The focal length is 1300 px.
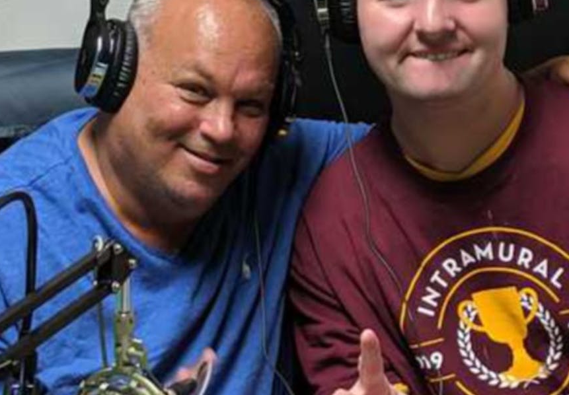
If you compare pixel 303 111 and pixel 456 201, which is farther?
pixel 303 111

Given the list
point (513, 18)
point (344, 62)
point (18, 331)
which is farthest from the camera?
point (344, 62)

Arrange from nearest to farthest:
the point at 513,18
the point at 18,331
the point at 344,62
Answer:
the point at 18,331 < the point at 513,18 < the point at 344,62

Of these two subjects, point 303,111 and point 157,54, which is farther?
point 303,111

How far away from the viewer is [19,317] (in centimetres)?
89

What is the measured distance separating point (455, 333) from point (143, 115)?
415mm

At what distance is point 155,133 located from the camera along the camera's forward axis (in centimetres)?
140

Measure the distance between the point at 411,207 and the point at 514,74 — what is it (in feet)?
0.66

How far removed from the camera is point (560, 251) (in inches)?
54.7

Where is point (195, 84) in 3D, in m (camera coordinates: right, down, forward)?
(-0.10, -0.12, 1.40)

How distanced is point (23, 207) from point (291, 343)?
0.40 meters

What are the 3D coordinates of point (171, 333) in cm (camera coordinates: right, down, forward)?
(-12, 15, 142)

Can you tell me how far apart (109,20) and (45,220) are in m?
0.23

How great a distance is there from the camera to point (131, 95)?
141 centimetres

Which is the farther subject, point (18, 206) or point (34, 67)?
point (34, 67)

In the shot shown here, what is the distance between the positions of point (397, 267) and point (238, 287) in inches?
7.4

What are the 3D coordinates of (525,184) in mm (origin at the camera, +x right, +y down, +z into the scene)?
(263, -14, 1407)

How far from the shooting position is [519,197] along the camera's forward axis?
4.61 ft

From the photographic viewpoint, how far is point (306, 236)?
153cm

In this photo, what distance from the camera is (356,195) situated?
1.49 meters

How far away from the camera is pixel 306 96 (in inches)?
66.0

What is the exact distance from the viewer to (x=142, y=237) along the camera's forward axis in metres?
1.47

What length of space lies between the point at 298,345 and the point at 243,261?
0.39 feet
